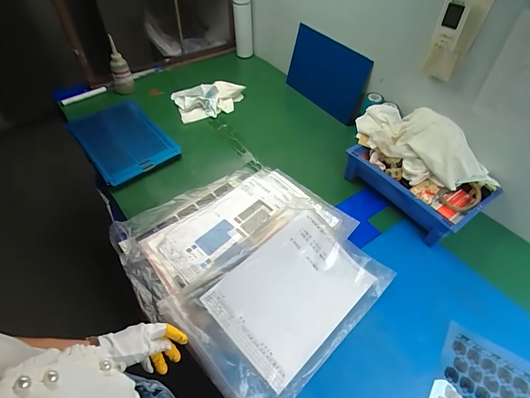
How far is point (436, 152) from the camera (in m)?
0.74
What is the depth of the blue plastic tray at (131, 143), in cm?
87.0
